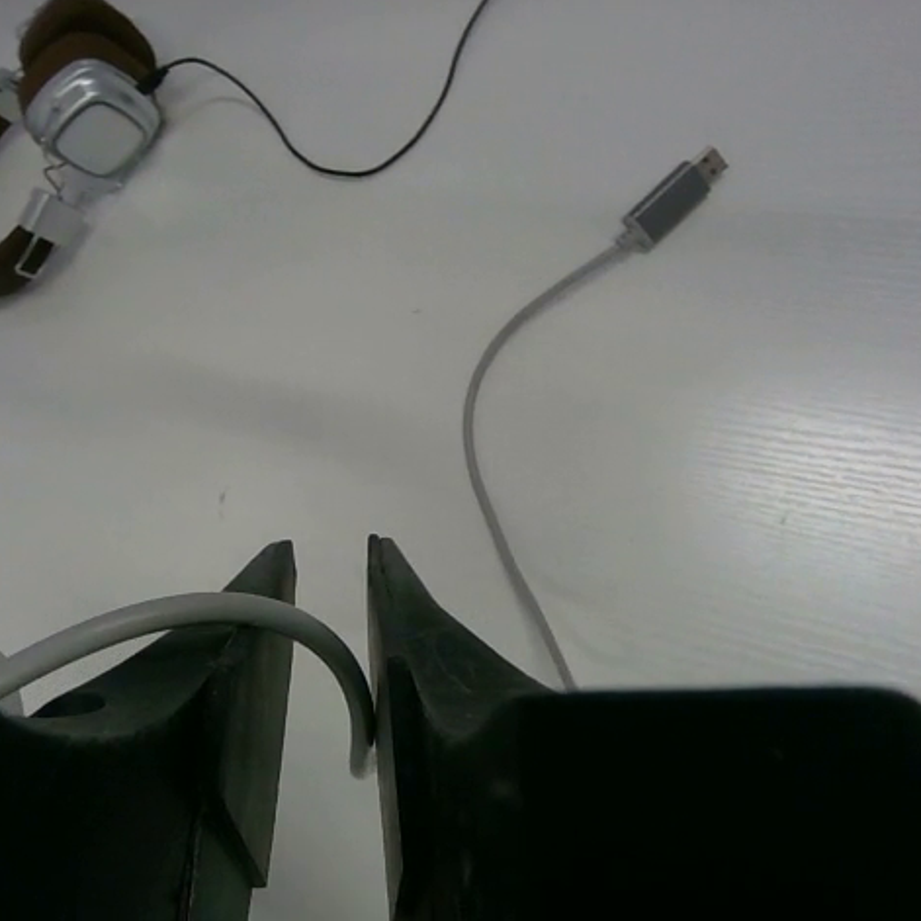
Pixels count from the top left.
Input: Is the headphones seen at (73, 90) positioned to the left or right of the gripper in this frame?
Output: left
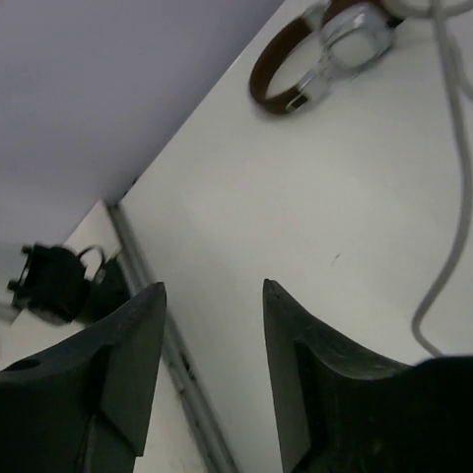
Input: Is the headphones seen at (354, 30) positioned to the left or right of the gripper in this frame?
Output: right
